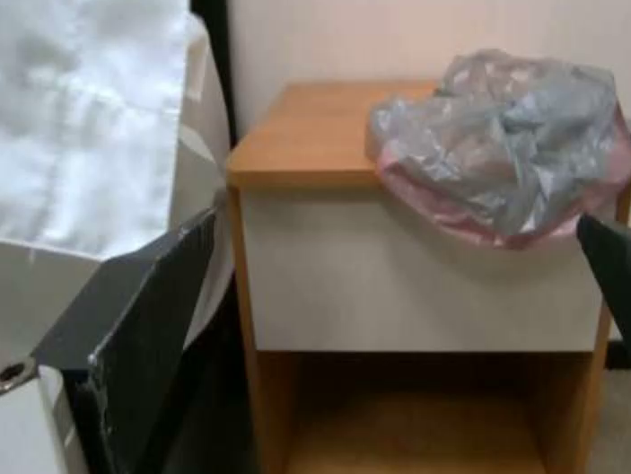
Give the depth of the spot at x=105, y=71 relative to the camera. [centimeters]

Looks like 16.8 centimeters.

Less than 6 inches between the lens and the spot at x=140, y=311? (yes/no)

Yes

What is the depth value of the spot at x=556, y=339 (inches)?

17.3 inches, roughly.

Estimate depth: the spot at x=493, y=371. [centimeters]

It's 73.4 centimeters away.

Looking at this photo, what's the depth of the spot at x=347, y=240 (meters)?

Maybe 0.438 meters.

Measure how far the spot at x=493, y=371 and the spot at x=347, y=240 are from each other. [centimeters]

roughly 43.8 centimeters

